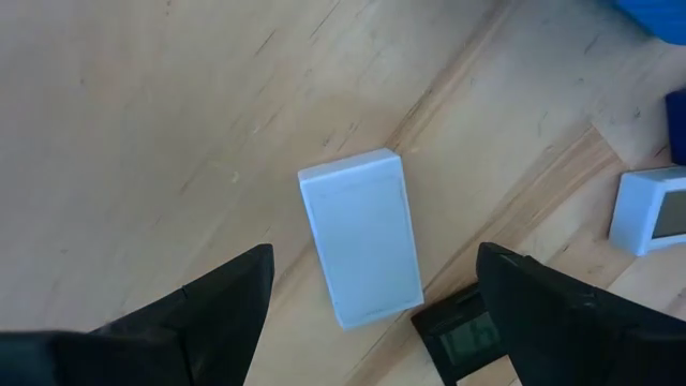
1. distance gripper fingertips→the flat white rectangular block near <360, 249>? Measure in inches. Format: JSON
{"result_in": 0.4}
